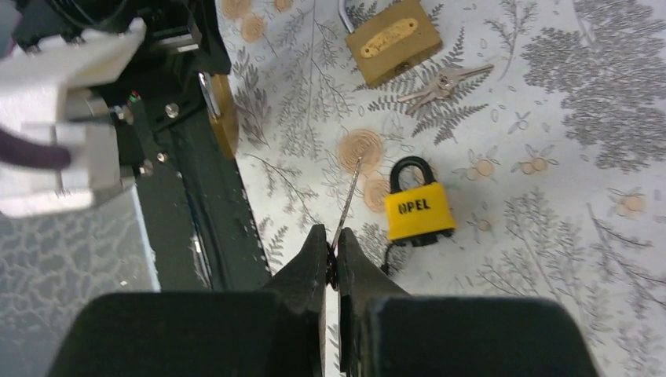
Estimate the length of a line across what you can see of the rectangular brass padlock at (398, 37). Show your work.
True size ≈ 6.6 cm
Endpoints: (356, 61), (430, 20)
Size in the image = √((430 − 356)² + (61 − 20)²) = 85 px
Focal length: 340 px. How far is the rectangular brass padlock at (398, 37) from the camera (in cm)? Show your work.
Distance from the camera = focal length × true size / size in the image = 340 × 6.6 / 85 = 26.4 cm
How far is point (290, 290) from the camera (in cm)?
7.9
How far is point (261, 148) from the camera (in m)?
0.320
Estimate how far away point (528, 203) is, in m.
0.243
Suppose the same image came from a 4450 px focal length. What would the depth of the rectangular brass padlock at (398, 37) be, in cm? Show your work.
Distance from the camera = focal length × true size / size in the image = 4450 × 6.6 / 85 = 345.5 cm
